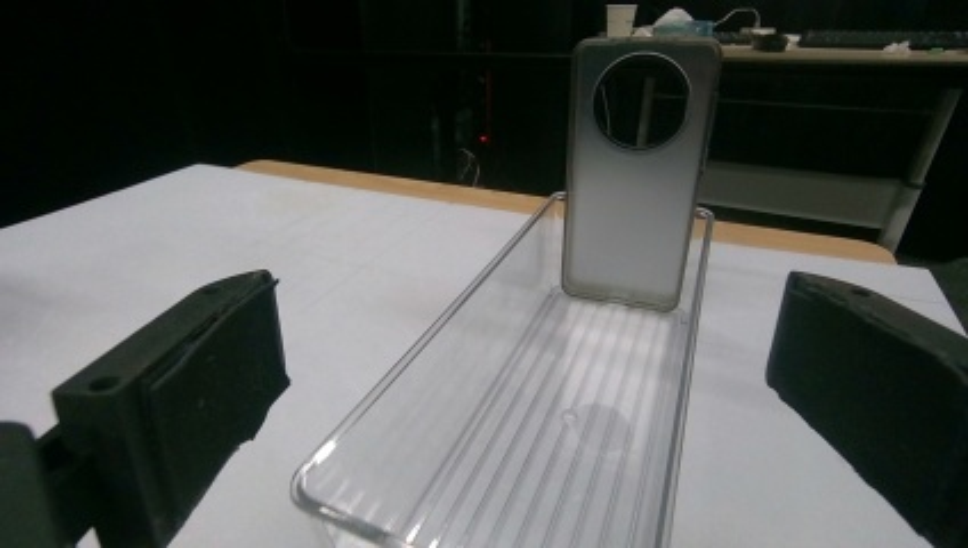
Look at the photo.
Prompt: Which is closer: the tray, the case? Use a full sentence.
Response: Depth-wise, of the tray and the case, the nearer is the tray.

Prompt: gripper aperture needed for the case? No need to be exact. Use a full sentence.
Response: In reality, the case is 0.08 m wide.

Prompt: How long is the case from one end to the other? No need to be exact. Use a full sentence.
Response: At its longest, the case measures roughly 0.17 m.

